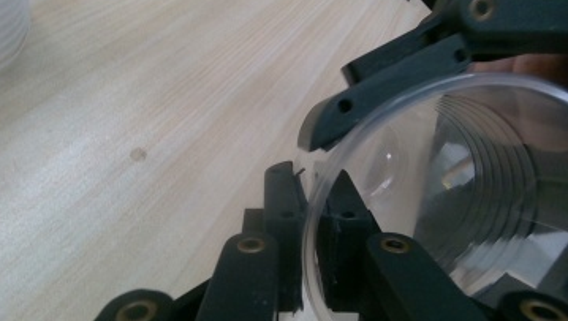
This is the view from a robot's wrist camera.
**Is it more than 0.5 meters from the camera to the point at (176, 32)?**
no

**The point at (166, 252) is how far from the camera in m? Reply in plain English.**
Its depth is about 0.130 meters.

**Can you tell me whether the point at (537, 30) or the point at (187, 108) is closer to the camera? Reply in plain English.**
The point at (537, 30) sits closer.

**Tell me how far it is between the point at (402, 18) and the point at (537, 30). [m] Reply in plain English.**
Roughly 0.322 meters.

